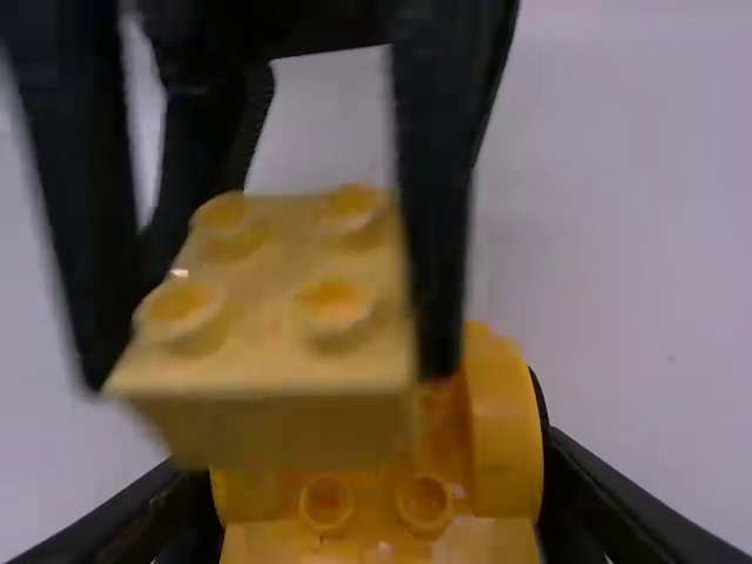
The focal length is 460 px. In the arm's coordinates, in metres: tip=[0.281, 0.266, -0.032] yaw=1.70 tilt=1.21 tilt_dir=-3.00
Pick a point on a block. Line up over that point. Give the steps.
Block: pixel (270, 355)
Where the gripper would land: (380, 456)
Gap right in the picture ≈ -0.008 m
Gap up in the picture ≈ -0.011 m (as if seen from straight overhead; perspective puts the point's pixel above the landing spot)
Picture right, in the arm's axes = (cos(yaw), sin(yaw)) = (cos(1.70), sin(1.70)) = (-0.129, 0.992)
Picture up, in the arm's axes = (-sin(yaw), cos(yaw)) = (-0.992, -0.129)
Move = gap right · picture right + gap up · picture up = -0.008 · (-0.129, 0.992) + (-0.011) · (-0.992, -0.129) = (0.012, -0.007) m
New position = tip + move = (0.281, 0.266) + (0.012, -0.007) = (0.293, 0.259) m
Distance to move = √(0.012² + (-0.007)²) = 0.014 m
Already lined up (within 0.02 m)? 0.014 < 0.02, so yes
